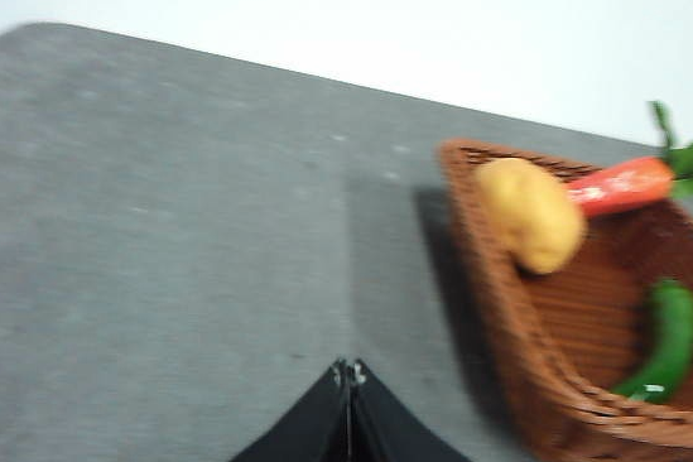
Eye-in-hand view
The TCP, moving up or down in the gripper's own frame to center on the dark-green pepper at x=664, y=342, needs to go 0.088 m down.
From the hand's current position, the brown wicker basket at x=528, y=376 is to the right.
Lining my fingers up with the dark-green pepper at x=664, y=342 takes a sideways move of 0.180 m right.
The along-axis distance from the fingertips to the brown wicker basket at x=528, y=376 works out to 0.107 m.
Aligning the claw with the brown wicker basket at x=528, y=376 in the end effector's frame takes 0.075 m right and 0.060 m down.
